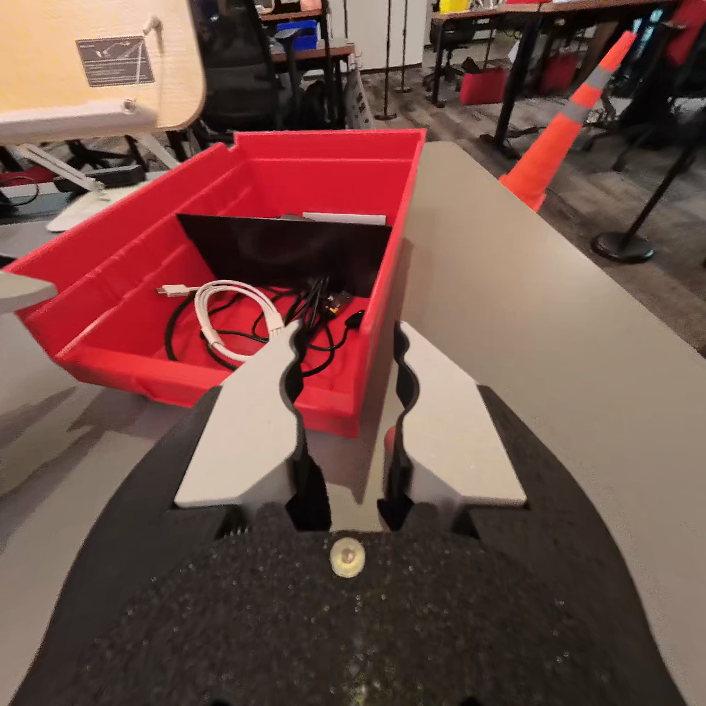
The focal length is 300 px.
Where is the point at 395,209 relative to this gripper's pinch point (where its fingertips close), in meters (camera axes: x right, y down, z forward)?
(0.050, -0.152, 0.192)

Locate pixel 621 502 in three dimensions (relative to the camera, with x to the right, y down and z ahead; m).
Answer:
(0.149, 0.083, 0.164)

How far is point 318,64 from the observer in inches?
66.26

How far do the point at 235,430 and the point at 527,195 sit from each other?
2.048 meters

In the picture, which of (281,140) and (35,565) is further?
(281,140)

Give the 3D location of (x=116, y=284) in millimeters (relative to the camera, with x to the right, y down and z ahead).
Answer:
(-175, -51, 218)

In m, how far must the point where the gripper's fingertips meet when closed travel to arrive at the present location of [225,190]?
0.260

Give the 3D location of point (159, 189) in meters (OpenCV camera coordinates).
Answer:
(-0.161, -0.136, 0.247)

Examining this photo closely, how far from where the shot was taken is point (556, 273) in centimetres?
29.8

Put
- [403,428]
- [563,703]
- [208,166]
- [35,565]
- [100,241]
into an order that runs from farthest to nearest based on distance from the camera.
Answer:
[208,166], [100,241], [35,565], [403,428], [563,703]

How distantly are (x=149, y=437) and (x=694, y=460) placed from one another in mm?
347

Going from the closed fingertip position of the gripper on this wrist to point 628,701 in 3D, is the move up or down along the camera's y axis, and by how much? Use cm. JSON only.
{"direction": "down", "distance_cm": 5.8}

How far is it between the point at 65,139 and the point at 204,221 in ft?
0.817

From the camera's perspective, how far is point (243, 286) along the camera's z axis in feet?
0.982

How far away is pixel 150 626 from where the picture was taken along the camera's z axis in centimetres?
4.2

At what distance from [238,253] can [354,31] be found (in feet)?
21.918

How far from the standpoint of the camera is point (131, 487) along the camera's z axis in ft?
0.211

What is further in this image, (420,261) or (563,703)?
(420,261)

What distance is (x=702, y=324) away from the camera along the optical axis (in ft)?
3.579

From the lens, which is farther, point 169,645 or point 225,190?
point 225,190

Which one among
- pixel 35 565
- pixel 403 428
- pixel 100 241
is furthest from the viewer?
pixel 100 241

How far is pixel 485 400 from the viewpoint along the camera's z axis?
87 mm

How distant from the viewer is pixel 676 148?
2182mm

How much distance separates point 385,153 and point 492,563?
35.5 cm

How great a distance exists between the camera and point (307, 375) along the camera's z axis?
0.722ft

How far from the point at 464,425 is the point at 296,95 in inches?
78.31

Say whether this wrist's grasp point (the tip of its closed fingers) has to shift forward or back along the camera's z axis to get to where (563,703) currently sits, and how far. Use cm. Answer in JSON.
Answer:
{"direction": "back", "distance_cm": 11.6}
